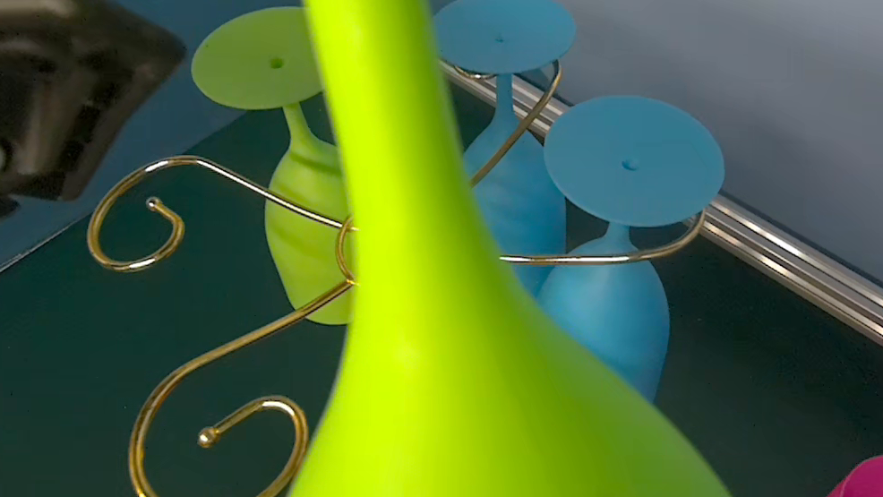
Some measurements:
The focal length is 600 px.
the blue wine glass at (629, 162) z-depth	25.8 cm
